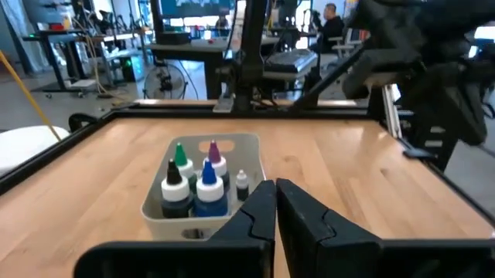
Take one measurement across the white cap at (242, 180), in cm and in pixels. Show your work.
True size ~ 2.8 cm
Endpoints: (242, 169), (242, 188)
Size in the image = 188 - 169 = 19 px
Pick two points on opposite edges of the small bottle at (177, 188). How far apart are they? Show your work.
True size ~ 2.6 cm
Endpoints: (162, 188), (189, 188)
Size in the image = 189 - 162 = 27 px
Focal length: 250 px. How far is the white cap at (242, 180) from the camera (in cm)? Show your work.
Depth = focal length * true size / size in the image = 250 * 2.8 / 19 = 36.8 cm
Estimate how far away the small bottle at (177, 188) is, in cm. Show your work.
Depth = focal length * true size / size in the image = 250 * 2.6 / 27 = 24.1 cm
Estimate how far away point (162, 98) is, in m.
3.191
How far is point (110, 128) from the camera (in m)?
0.648
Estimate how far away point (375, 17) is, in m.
0.278
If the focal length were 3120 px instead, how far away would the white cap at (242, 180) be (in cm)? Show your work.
Depth = focal length * true size / size in the image = 3120 * 2.8 / 19 = 459.8 cm
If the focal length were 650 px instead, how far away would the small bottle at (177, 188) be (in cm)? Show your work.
Depth = focal length * true size / size in the image = 650 * 2.6 / 27 = 62.6 cm
